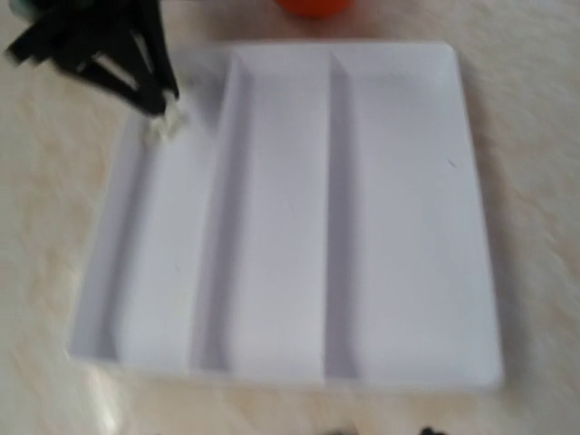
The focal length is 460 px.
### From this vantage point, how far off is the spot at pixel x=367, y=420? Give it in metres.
0.270 m

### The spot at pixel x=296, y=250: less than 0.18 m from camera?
nope

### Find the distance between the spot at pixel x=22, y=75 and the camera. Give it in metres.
0.451 m

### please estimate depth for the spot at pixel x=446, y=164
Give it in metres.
0.344 m

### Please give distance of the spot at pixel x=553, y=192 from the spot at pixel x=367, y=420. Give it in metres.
0.219 m

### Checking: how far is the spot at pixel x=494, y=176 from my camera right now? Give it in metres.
0.337 m

